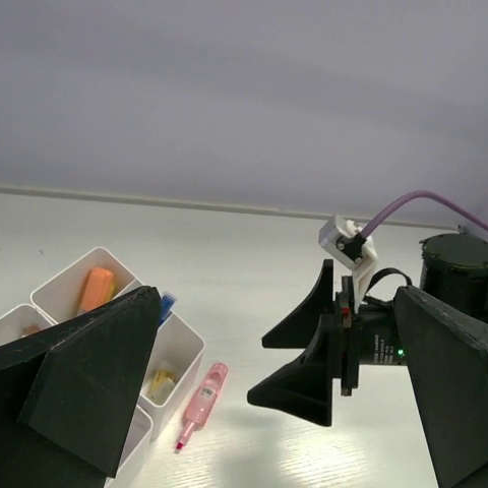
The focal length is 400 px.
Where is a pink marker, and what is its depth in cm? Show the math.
Position in the image: (197, 412)
Opposite edges: (178, 451), (222, 363)
Size in the image = sqrt((222 - 178)^2 + (451 - 363)^2) = 98 px
Actual size ≈ 11.6 cm
Depth = focal length * actual size / size in the image = 400 * 11.6 / 98 = 47.3 cm
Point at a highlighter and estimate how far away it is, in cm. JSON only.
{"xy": [100, 284], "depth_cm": 39.5}
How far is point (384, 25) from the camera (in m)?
0.66
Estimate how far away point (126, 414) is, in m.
0.12
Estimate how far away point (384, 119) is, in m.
0.78
